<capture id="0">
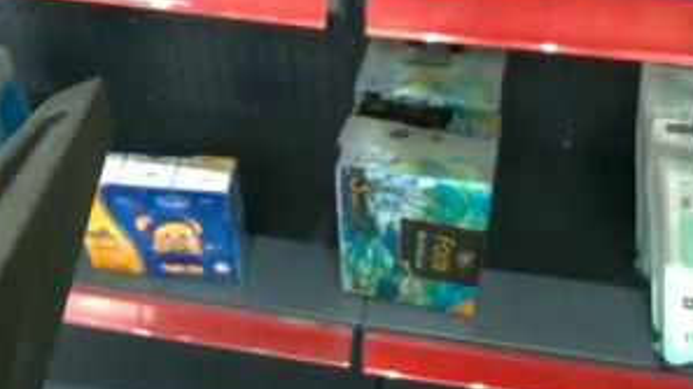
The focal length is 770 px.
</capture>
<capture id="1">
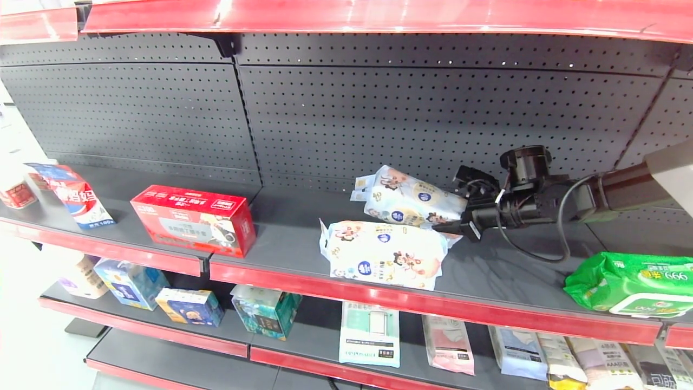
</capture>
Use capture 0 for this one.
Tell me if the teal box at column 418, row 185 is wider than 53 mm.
yes
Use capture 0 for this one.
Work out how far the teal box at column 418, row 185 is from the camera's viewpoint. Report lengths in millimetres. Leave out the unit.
631
